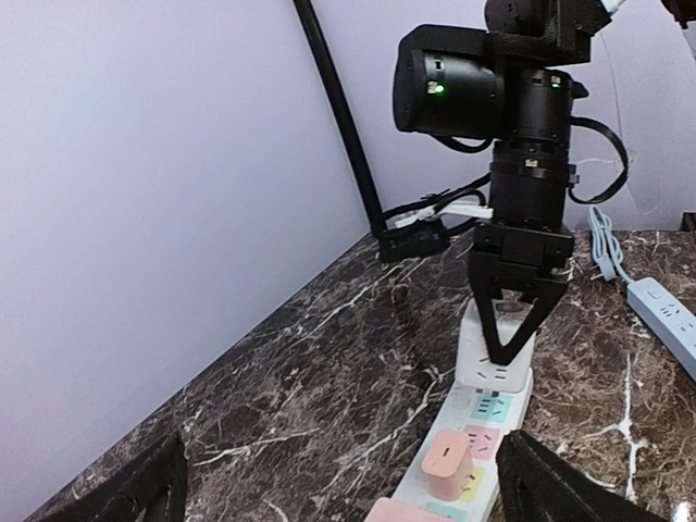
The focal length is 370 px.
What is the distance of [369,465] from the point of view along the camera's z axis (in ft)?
1.097

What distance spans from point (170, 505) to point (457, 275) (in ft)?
1.902

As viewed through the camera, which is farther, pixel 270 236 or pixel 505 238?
pixel 270 236

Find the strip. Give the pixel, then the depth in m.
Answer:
[484,418], 0.305 m

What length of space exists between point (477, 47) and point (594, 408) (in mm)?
333

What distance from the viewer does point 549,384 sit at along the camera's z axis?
0.339 meters

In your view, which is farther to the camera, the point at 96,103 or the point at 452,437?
the point at 96,103

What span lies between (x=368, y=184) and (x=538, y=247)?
74.6cm

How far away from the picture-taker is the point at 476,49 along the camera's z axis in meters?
0.193

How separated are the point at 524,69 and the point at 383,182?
722mm

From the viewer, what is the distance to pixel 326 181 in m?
0.843

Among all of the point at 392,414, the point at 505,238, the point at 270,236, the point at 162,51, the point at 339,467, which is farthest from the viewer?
the point at 270,236

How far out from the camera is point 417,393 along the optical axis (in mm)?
404

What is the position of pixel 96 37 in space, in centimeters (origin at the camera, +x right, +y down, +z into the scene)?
(-39.6, -36.6, 44.2)

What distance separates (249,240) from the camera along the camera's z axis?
692mm

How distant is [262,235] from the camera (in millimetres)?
715

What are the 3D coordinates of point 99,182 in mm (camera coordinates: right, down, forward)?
(-366, -122, 481)

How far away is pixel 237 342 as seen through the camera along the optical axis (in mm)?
671

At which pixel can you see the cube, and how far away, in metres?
(483, 371), 0.258 metres
